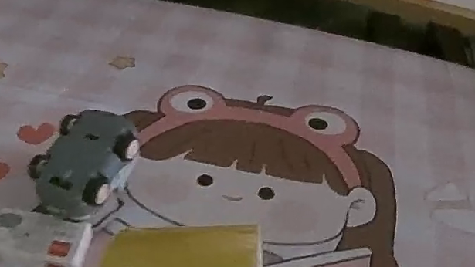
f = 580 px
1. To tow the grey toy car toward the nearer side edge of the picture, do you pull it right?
no
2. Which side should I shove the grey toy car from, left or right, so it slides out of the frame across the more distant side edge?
left
